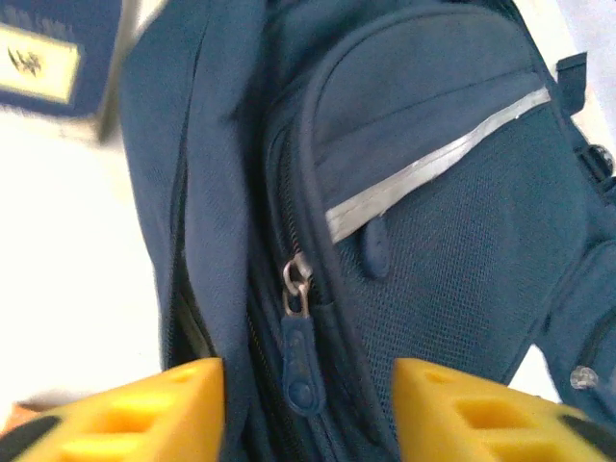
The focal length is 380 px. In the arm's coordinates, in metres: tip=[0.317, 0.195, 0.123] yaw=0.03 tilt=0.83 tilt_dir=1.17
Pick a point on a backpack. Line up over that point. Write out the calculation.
Backpack: at (362, 202)
Going straight down, the gripper lands at: (217, 361)
Error right in the picture ≈ 0.034 m
Error up in the picture ≈ 0.060 m
Picture right, in the arm's axes = (cos(yaw), sin(yaw)) = (cos(0.03), sin(0.03)) = (1.000, 0.030)
Picture up, in the arm's axes = (-sin(yaw), cos(yaw)) = (-0.030, 1.000)
Move = error right × picture right + error up × picture up = 0.034 × (1.000, 0.030) + 0.060 × (-0.030, 1.000) = (0.032, 0.061) m
New position = tip + move = (0.317, 0.195) + (0.032, 0.061) = (0.349, 0.256) m
Distance to move = √(0.032² + 0.061²) = 0.069 m
Lined up before moving (within 0.02 m)? 0.069 ≥ 0.02, so no
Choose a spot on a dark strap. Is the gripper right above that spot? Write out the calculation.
Dark strap: at (572, 67)
Going straight down, the gripper lands at: (217, 361)
Error right in the picture ≈ 0.324 m
Error up in the picture ≈ 0.265 m
Picture right, in the arm's axes = (cos(yaw), sin(yaw)) = (cos(0.03), sin(0.03)) = (1.000, 0.030)
Picture up, in the arm's axes = (-sin(yaw), cos(yaw)) = (-0.030, 1.000)
Move = error right × picture right + error up × picture up = 0.324 × (1.000, 0.030) + 0.265 × (-0.030, 1.000) = (0.316, 0.275) m
New position = tip + move = (0.317, 0.195) + (0.316, 0.275) = (0.633, 0.470) m
Distance to move = √(0.316² + 0.275²) = 0.419 m
Lined up (within 0.02 m)? 0.419 ≥ 0.02, so no
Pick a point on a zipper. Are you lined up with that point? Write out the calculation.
Zipper: at (582, 379)
Going straight down, the gripper lands at: (217, 361)
Error right in the picture ≈ 0.196 m
Error up in the picture ≈ -0.014 m
Picture right, in the arm's axes = (cos(yaw), sin(yaw)) = (cos(0.03), sin(0.03)) = (1.000, 0.030)
Picture up, in the arm's axes = (-sin(yaw), cos(yaw)) = (-0.030, 1.000)
Move = error right × picture right + error up × picture up = 0.196 × (1.000, 0.030) + (-0.014) × (-0.030, 1.000) = (0.196, -0.008) m
New position = tip + move = (0.317, 0.195) + (0.196, -0.008) = (0.513, 0.187) m
Distance to move = √(0.196² + (-0.008)²) = 0.196 m
Lined up (within 0.02 m)? 0.196 ≥ 0.02, so no
